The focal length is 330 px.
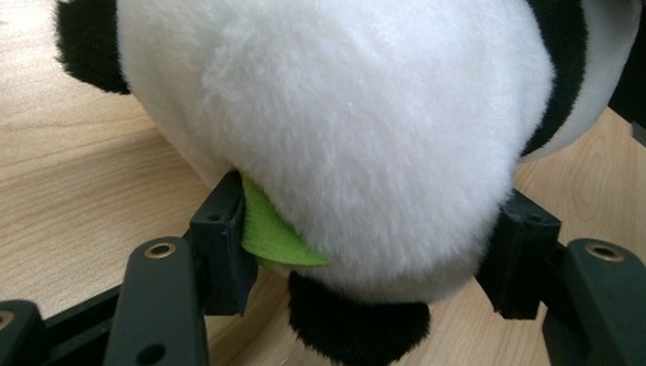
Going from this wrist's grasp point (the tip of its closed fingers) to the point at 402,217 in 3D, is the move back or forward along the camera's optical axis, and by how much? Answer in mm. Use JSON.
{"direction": "back", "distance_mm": 33}

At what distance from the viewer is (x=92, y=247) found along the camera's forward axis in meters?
0.11

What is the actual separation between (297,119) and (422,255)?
4.5cm

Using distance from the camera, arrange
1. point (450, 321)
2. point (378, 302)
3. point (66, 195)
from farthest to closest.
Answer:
1. point (450, 321)
2. point (66, 195)
3. point (378, 302)

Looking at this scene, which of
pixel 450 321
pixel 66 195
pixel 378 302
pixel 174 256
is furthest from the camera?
pixel 450 321

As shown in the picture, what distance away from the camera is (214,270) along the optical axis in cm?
7.2

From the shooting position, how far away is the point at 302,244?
7.5 centimetres

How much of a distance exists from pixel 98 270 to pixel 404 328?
0.10m

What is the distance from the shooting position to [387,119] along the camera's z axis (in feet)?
0.24

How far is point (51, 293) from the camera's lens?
0.10 m

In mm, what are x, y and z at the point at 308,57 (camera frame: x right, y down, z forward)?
(-3, -28, 74)

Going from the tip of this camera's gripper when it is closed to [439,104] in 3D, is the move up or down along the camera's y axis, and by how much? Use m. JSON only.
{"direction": "up", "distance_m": 0.020}

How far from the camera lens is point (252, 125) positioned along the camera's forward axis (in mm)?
80

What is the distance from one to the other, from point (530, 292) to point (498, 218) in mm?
18

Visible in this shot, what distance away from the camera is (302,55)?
0.07 meters

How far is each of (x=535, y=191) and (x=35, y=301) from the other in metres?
0.28

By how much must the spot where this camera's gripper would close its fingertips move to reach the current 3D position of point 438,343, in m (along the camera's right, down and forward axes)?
(0.039, 0.066, 0.028)

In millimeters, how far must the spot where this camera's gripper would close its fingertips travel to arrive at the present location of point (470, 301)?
95

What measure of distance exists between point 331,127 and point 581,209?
0.26 metres

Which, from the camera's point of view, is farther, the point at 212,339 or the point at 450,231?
the point at 212,339

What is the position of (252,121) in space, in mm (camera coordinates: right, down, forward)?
(-17, -15, 80)

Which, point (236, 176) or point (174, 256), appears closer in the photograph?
point (174, 256)

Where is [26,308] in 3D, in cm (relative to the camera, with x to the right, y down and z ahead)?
(-4.9, 2.1, 5.4)

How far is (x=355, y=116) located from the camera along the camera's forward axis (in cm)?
7.4

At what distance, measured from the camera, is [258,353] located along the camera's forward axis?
11.2cm

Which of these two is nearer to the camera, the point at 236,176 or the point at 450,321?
the point at 236,176
